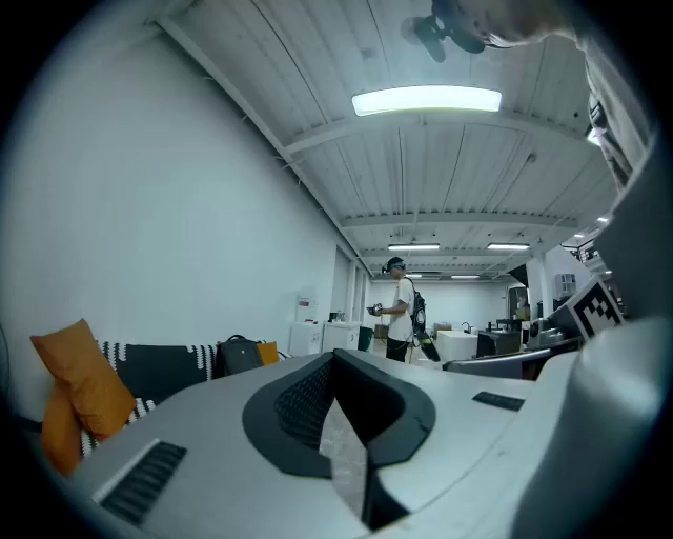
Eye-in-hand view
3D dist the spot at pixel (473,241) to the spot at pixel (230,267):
15.9 ft.
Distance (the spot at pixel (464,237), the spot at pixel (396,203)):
6.9 ft.
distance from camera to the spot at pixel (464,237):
10.2 ft.
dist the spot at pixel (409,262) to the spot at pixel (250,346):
15.6 ft.
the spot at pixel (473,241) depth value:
10.5 ft.
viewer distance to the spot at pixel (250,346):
3.6 ft.
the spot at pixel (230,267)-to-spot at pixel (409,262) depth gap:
11.3 ft.
